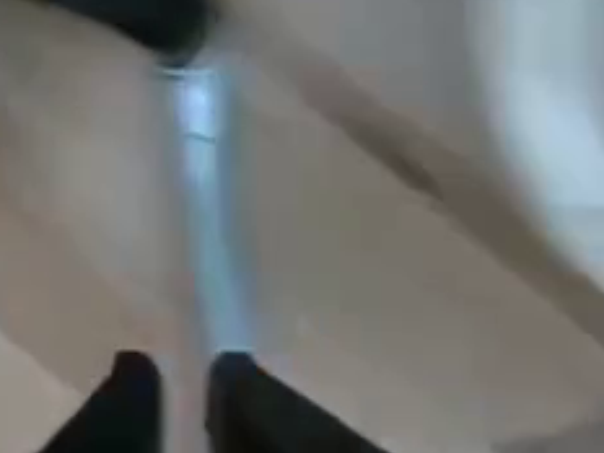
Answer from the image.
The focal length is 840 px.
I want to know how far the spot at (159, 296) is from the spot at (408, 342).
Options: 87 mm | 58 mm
58 mm
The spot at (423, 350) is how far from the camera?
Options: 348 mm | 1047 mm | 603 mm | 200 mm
200 mm
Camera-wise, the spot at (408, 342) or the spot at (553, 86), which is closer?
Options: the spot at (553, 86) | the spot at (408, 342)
the spot at (553, 86)
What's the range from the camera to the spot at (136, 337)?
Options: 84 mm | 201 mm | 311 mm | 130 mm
201 mm
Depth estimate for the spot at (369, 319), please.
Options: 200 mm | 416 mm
200 mm
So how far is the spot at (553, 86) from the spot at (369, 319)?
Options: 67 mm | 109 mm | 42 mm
67 mm
